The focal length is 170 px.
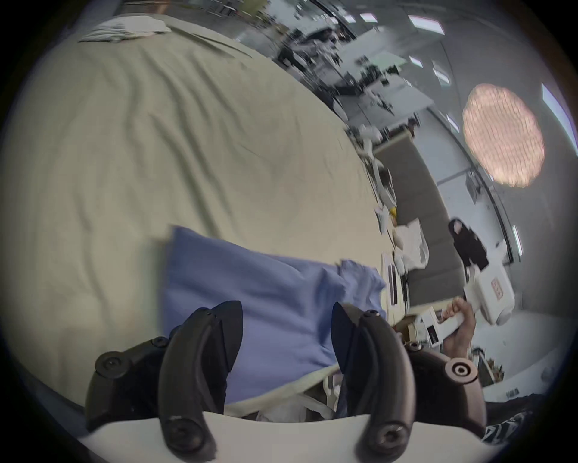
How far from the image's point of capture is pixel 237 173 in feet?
0.727

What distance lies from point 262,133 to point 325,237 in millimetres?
236

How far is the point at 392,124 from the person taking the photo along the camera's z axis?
6.721ft

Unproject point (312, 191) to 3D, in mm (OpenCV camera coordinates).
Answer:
(47, -84, 343)

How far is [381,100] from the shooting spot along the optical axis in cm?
182.4

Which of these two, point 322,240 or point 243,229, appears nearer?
point 243,229

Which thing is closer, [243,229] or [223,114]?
[243,229]

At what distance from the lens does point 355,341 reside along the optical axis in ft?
0.239

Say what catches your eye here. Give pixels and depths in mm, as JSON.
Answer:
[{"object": "blue shirt", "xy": [249, 292], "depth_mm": 159}]

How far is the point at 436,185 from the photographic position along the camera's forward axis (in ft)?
2.520

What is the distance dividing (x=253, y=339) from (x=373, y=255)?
0.459 metres

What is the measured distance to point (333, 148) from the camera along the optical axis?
0.549 meters

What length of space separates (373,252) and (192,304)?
1.718ft

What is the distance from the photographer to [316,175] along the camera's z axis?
1.247 ft

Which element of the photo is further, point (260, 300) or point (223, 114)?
point (223, 114)

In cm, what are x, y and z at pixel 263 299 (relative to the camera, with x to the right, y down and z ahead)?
(-2.7, 7.0, 16.8)

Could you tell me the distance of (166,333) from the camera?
10.6 centimetres

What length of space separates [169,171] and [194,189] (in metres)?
0.038
